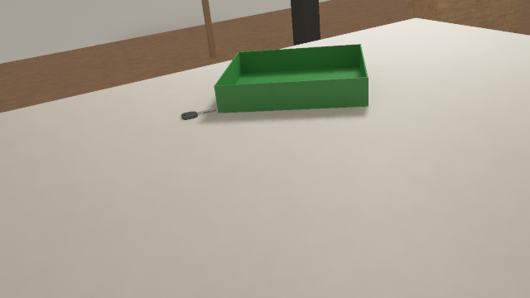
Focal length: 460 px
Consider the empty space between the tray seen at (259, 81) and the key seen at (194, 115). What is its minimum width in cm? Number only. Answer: 0.5
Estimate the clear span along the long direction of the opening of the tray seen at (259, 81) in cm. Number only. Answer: 21.6
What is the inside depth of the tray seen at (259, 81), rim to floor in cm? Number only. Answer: 4.1
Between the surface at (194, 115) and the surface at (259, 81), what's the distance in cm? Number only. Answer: 17.0
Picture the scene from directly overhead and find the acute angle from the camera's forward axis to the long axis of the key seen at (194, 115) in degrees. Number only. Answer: 73
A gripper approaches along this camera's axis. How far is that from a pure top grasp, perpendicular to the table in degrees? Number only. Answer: 64
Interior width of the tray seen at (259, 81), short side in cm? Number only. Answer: 19.0
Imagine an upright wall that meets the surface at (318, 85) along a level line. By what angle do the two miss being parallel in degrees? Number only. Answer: 0
